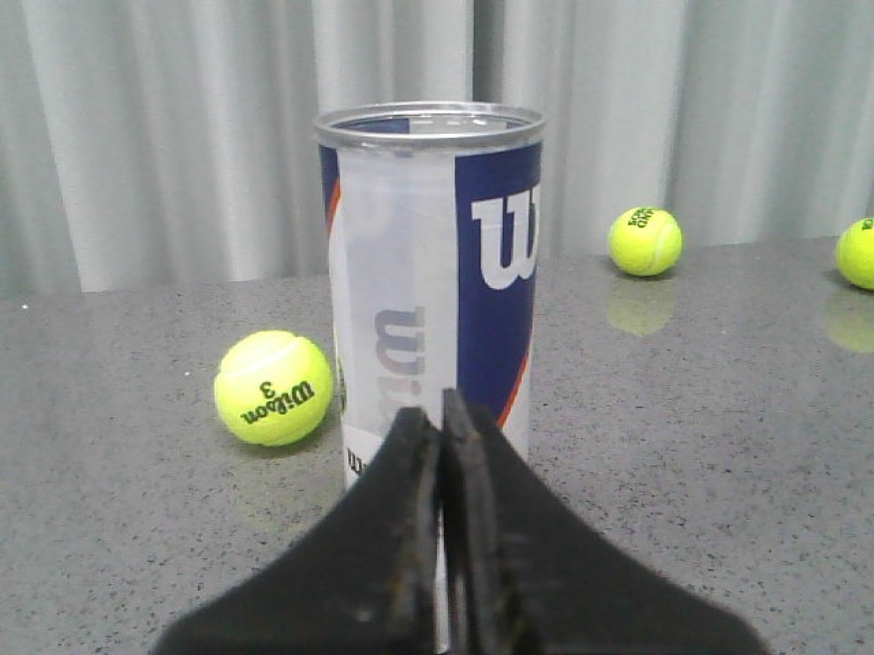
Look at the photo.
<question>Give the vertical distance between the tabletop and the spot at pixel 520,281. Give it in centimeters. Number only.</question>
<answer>16.0</answer>
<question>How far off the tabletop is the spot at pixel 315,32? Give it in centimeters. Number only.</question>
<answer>22.5</answer>
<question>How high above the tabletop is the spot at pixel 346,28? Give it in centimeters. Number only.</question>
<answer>22.7</answer>
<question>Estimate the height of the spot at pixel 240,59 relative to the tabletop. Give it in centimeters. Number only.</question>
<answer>20.4</answer>
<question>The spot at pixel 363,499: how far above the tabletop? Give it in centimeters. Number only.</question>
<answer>18.7</answer>
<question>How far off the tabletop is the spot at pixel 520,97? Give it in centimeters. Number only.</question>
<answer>16.4</answer>
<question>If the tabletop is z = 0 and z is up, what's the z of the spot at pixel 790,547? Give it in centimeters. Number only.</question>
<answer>0.0</answer>
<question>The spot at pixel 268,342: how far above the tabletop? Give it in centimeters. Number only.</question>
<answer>6.5</answer>
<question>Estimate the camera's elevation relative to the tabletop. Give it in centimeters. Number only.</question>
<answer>24.2</answer>
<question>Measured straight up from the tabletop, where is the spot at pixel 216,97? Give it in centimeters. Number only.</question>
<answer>17.4</answer>
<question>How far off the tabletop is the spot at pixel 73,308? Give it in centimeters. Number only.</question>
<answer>0.0</answer>
